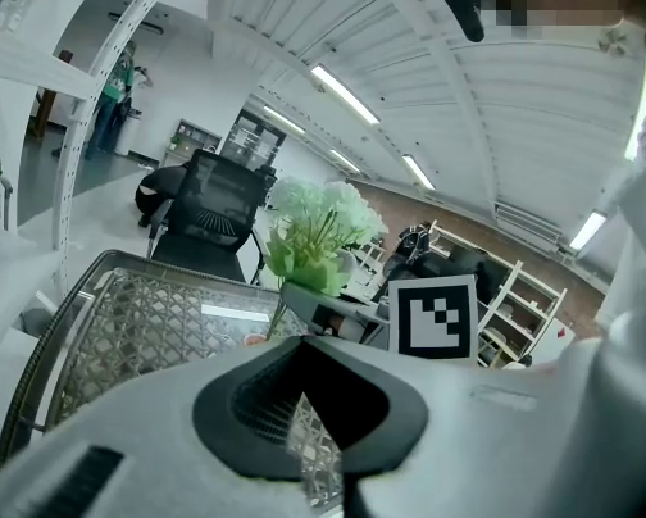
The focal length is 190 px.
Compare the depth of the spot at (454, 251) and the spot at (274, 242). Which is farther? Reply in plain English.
Looks like the spot at (454, 251).
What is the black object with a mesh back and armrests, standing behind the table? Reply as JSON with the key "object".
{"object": "office chair"}
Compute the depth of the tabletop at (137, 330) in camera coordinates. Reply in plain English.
That's 9.8 inches.
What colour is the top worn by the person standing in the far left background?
Green
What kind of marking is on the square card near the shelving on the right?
A black and white fiducial marker pattern
